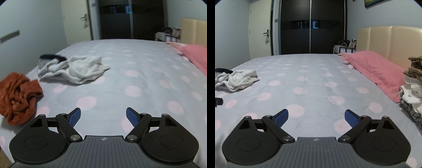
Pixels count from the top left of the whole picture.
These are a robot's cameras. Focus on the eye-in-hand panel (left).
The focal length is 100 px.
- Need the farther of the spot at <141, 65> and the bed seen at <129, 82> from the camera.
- The spot at <141, 65>.
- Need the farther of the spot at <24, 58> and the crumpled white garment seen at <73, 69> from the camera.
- The spot at <24, 58>.
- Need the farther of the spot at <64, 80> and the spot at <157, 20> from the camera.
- The spot at <157, 20>.
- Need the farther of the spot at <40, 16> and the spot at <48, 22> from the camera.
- The spot at <48, 22>.
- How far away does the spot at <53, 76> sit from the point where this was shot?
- 46.4 cm.
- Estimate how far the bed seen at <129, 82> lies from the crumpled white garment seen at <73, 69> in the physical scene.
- 25.4 cm.
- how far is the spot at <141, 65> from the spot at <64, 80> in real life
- 45.7 cm.
